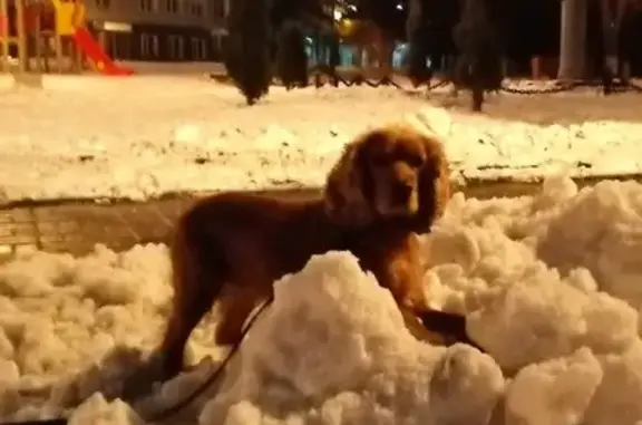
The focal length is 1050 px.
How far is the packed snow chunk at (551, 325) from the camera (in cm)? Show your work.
Endpoints: (468, 334), (629, 305)
True size: about 18.7 cm
Size in the image = sqrt((629 - 468)^2 + (334 - 305)^2) = 164 px
Distance = focal length * true size / size in the image = 1050 * 18.7 / 164 = 119.7 cm
